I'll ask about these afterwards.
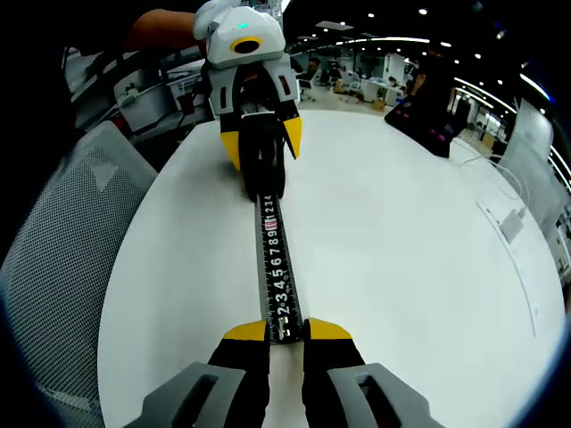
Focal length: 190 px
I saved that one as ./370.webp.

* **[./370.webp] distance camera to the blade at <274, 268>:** 146 millimeters.
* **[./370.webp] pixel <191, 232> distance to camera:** 187 millimeters.
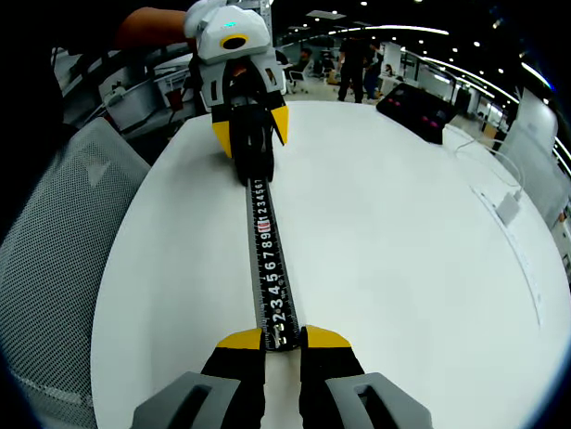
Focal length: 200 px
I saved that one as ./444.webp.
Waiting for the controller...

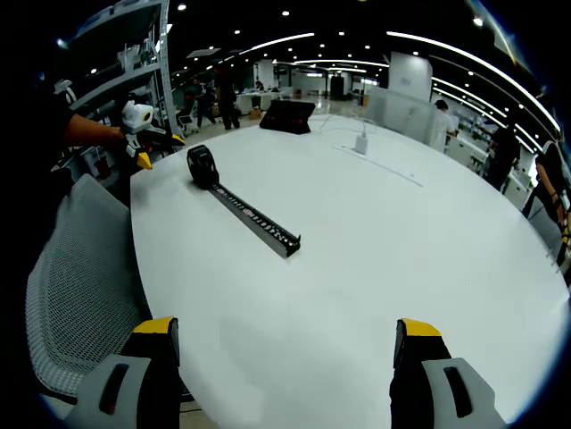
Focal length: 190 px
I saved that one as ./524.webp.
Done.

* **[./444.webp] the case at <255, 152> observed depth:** 212 millimeters.
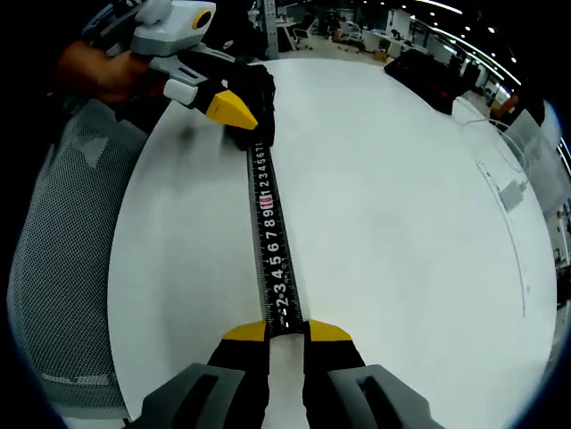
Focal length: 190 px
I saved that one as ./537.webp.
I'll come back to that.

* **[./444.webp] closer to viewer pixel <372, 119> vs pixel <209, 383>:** Pixel <209, 383>.
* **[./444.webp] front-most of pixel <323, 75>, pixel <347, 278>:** Pixel <347, 278>.
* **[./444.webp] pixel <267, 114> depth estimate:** 214 millimeters.
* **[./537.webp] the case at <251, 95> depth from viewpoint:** 167 millimeters.
